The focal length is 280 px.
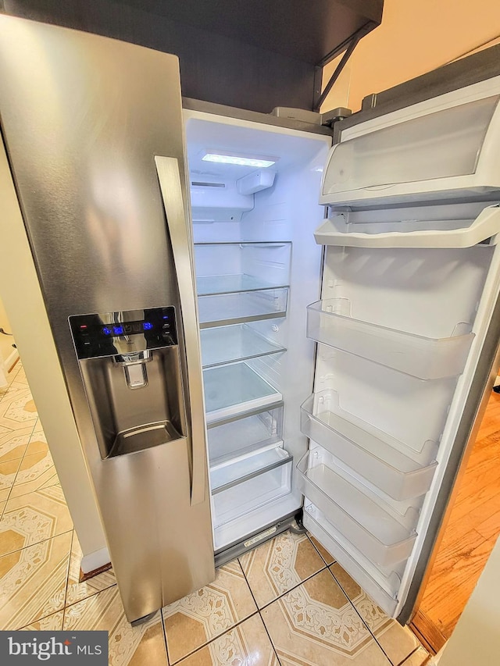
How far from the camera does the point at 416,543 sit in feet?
2.95

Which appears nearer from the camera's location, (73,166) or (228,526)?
(73,166)

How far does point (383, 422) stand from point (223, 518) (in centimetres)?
90

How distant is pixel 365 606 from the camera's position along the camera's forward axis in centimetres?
114

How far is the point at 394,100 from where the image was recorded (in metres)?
0.74

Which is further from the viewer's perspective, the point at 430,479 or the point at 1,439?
the point at 1,439

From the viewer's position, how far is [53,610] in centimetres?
112

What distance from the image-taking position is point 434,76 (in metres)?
0.65

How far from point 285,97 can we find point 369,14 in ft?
1.03

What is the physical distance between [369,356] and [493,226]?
422 millimetres

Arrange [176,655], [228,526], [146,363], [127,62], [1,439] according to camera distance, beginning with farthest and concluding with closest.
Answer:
[1,439], [228,526], [176,655], [146,363], [127,62]

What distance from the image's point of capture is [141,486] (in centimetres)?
87

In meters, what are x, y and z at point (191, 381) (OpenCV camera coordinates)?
(-0.17, 0.14, 0.81)

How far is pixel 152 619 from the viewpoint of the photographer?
1104 millimetres

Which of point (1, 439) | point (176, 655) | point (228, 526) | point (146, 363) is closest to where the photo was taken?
point (146, 363)

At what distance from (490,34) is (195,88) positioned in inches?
60.7

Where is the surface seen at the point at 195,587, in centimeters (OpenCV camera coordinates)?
(-23, 106, 116)

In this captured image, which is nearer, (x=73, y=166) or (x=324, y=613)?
(x=73, y=166)

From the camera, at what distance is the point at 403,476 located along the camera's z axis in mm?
790

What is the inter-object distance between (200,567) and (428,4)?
2754 mm

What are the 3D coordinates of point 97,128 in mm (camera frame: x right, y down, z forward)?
(-322, -432, 585)

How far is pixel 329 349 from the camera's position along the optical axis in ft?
3.62

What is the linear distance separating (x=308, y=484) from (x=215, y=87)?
5.14 ft
